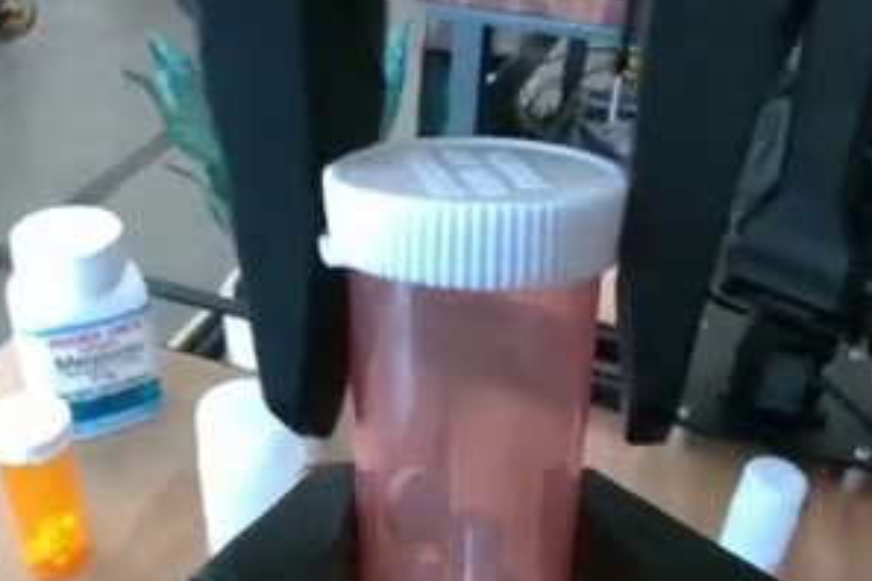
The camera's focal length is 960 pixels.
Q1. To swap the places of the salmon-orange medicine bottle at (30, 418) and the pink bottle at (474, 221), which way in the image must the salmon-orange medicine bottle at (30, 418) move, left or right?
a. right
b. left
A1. a

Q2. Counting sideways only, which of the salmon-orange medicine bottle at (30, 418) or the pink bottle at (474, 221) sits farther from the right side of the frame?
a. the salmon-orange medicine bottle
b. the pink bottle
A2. a

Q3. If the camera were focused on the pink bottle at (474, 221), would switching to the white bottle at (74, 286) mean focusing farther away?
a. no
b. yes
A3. b

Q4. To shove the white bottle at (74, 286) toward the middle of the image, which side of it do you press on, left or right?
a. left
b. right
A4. a

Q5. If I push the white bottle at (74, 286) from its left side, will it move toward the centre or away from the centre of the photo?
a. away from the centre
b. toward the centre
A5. b

